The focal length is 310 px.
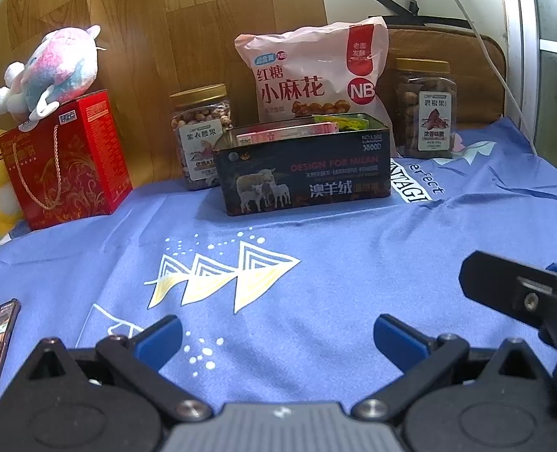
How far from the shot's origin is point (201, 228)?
0.33 metres

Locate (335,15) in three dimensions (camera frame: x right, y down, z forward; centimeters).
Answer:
(9.5, -36.3, 42.7)

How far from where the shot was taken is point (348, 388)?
16.0 centimetres

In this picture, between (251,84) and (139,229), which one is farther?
(251,84)

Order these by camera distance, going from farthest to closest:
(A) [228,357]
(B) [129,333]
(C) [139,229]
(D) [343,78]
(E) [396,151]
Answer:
(E) [396,151] → (D) [343,78] → (C) [139,229] → (B) [129,333] → (A) [228,357]

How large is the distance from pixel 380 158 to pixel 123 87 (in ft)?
1.48

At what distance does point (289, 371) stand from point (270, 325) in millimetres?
42

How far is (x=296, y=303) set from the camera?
0.742ft

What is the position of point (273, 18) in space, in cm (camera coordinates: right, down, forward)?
(-0.9, -34.4, 42.2)

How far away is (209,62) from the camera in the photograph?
1.494 ft

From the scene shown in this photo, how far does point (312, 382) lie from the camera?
6.58 inches

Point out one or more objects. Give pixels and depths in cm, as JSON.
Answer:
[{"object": "dark tin box", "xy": [303, 170], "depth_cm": 33.7}, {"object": "pecan jar", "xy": [425, 108], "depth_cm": 40.7}, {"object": "nut jar", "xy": [202, 137], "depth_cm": 42.7}, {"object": "plush toy", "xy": [51, 71], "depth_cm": 30.6}, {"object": "red gift box", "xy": [65, 162], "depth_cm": 38.9}, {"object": "pink snack bag", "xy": [311, 76], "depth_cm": 41.1}]

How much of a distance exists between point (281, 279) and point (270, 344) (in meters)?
0.07

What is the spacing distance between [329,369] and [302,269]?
0.10 metres

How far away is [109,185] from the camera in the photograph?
441 mm

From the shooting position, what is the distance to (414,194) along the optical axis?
35.2 cm

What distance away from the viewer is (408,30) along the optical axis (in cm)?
42.2
